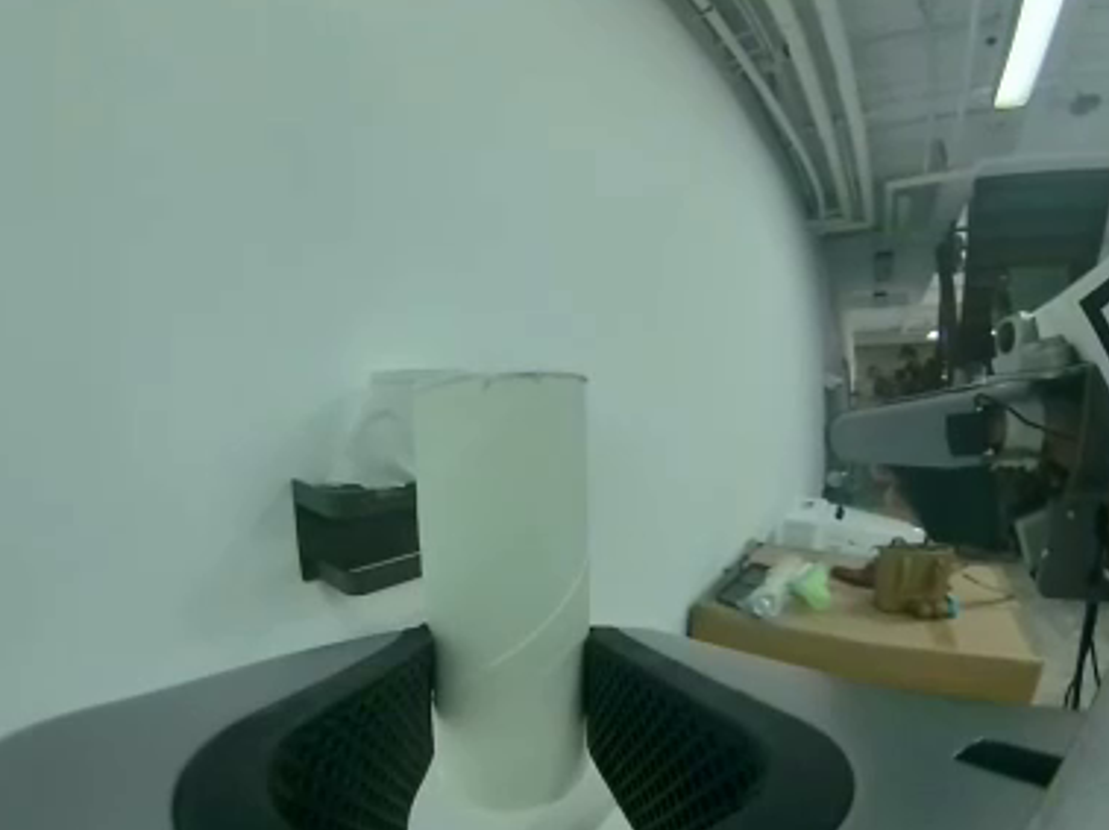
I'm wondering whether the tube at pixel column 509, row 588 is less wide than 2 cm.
No
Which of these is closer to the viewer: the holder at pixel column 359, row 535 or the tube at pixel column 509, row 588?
tube
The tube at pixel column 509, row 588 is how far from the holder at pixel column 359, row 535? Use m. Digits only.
0.341
